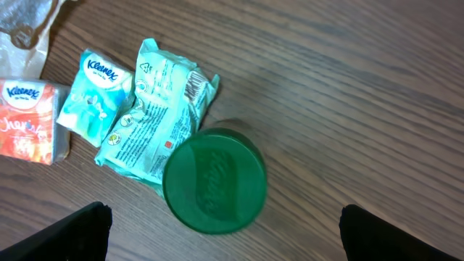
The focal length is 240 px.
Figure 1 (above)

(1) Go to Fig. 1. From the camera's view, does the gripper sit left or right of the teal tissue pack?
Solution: Right
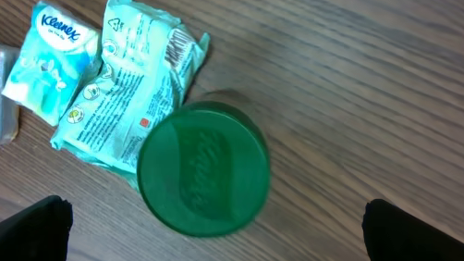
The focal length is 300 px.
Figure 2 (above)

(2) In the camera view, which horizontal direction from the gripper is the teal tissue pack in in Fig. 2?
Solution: Left
